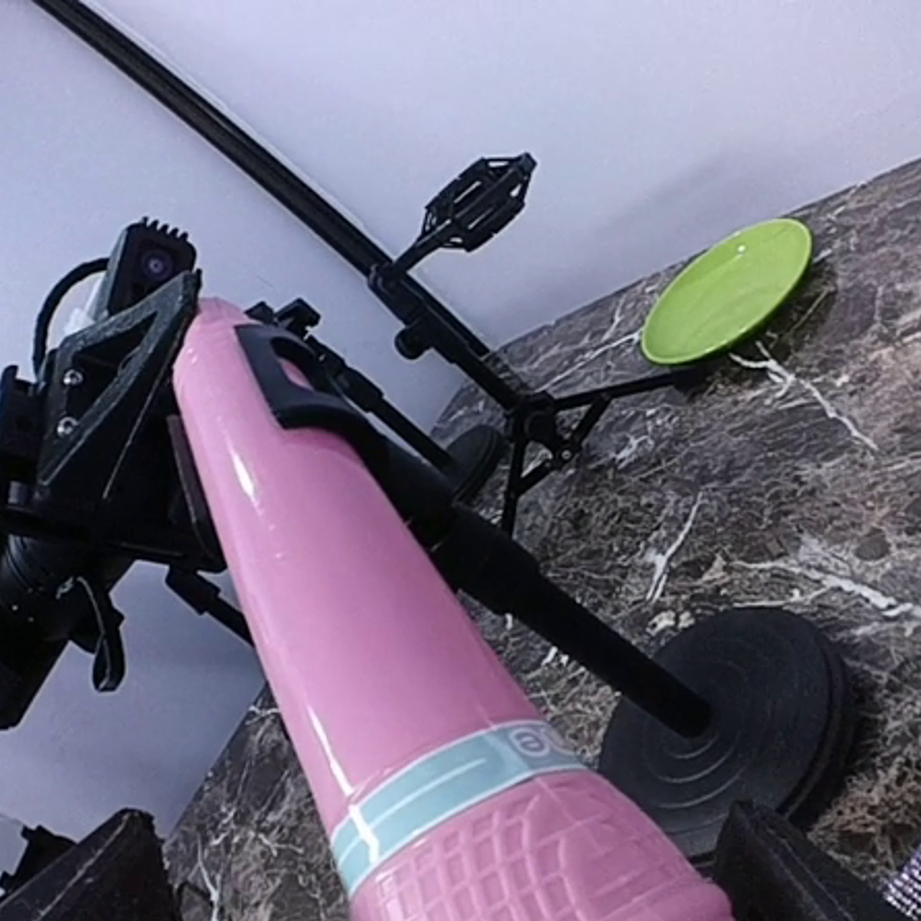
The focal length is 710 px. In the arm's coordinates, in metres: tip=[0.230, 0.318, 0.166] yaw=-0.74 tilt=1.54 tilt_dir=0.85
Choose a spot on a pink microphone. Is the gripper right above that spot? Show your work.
Pink microphone: at (496, 866)
Going straight down, the gripper lands at: (442, 856)
Error right in the image ≈ 0.019 m
Error up in the image ≈ -0.015 m
Image right, in the arm's axes = (cos(yaw), sin(yaw)) = (cos(-0.74), sin(-0.74)) = (0.738, -0.674)
Image up, in the arm's axes = (-sin(yaw), cos(yaw)) = (0.674, 0.738)
Move = error right * image right + error up * image up = 0.019 * (0.738, -0.674) + (-0.015) * (0.674, 0.738) = (0.004, -0.024) m
Goal = tip + move = (0.230, 0.318) + (0.004, -0.024) = (0.234, 0.294) m
Length of the move = sqrt(0.004^2 + (-0.024)^2) = 0.024 m
Lined up (within 0.02 m)? 0.024 >= 0.02, so no
